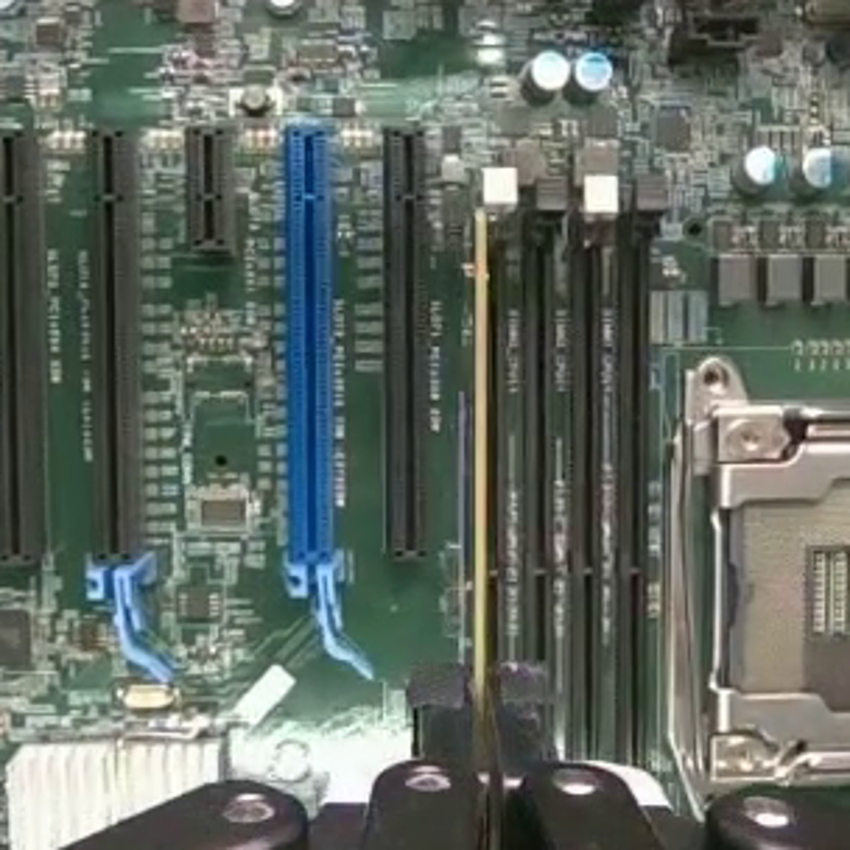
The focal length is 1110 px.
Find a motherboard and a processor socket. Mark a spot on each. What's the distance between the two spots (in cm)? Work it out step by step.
Motherboard: at (619, 381), depth: about 23.7 cm
Processor socket: at (837, 529), depth: about 23.9 cm
Offset in the image plane: about 5.8 cm
Depth offset = 23.9 - 23.7 = 0.2 cm
Total distance = sqrt(offset in the image plane^2 + depth offset^2) = sqrt(5.8^2 + 0.2^2) = 5.8 cm
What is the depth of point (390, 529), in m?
0.232
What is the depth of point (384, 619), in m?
0.239
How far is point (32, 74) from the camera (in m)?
0.232
